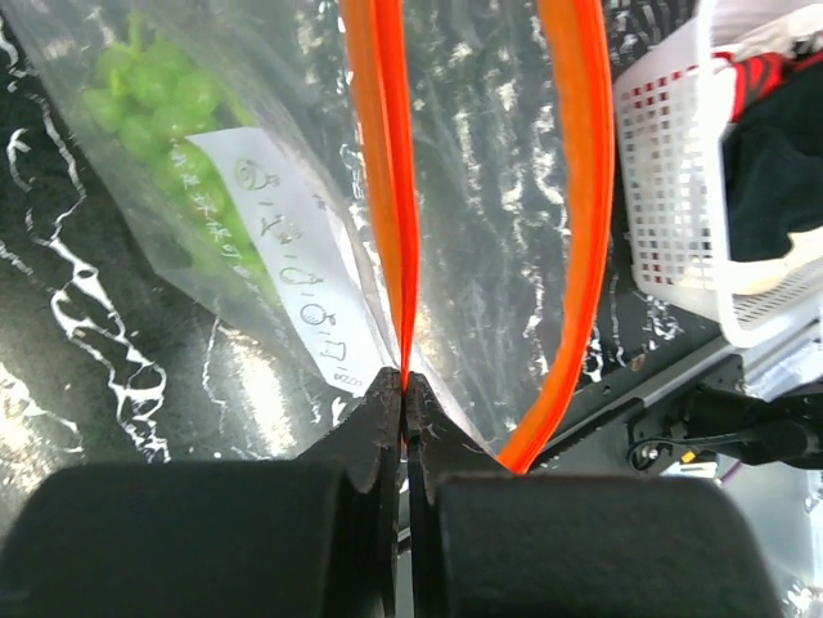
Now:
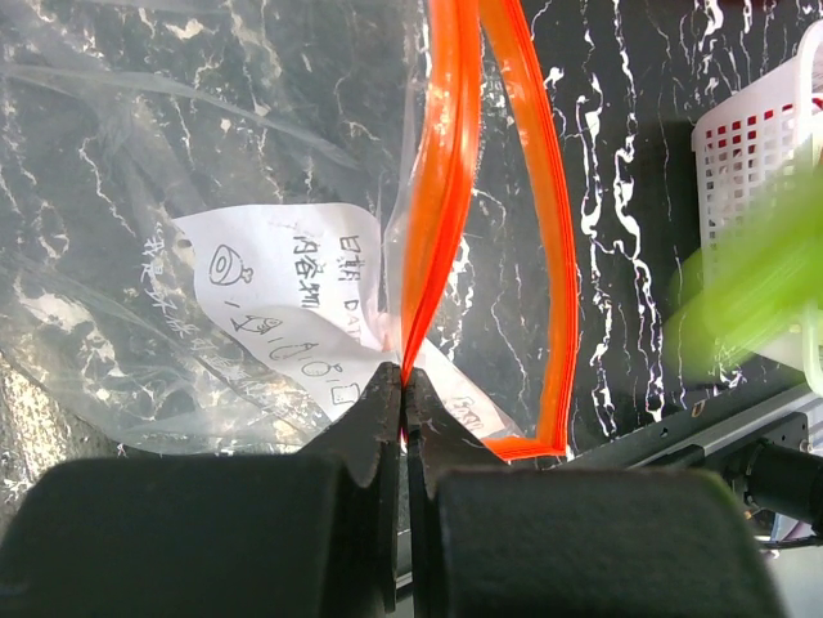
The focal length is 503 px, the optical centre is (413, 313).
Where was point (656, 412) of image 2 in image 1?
[594, 373]
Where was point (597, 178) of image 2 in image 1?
[516, 152]
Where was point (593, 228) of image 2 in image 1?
[517, 202]
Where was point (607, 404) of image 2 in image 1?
[545, 372]
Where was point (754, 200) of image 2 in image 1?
[669, 161]
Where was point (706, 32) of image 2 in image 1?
out of view
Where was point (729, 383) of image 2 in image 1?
[665, 335]
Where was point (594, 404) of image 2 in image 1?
[531, 374]
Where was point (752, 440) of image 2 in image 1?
[690, 387]
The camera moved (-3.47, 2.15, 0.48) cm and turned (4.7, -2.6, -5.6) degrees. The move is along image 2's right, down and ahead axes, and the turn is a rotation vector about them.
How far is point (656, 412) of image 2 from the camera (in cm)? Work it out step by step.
Same point in image 1: (594, 373)
Lens distortion: small
Without the rotation = (594, 373) rotated by (-4.7, 2.6, 5.6) degrees = (614, 436)
Shift in x = 614 - 656 = -42 px
Pixels from centre = 614 - 413 = 201 px
Depth = (focal length * move right - pixels from centre * move ahead) / shift = (503 * (-3.47) - 201 * 0.48) / (-42) = (-1745.41 - 96.48) / (-42) = -1841.89 / (-42) = 43.9 cm
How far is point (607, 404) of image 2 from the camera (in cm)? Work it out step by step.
Same point in image 1: (545, 372)
Lens distortion: small
Without the rotation = (545, 372) rotated by (-4.7, 2.6, 5.6) degrees = (563, 429)
Shift in x = 563 - 607 = -44 px
Pixels from centre = 563 - 413 = 150 px
Depth = (focal length * move right - pixels from centre * move ahead) / shift = (503 * (-3.47) - 150 * 0.48) / (-44) = (-1745.41 - 72) / (-44) = -1817.41 / (-44) = 41.3 cm
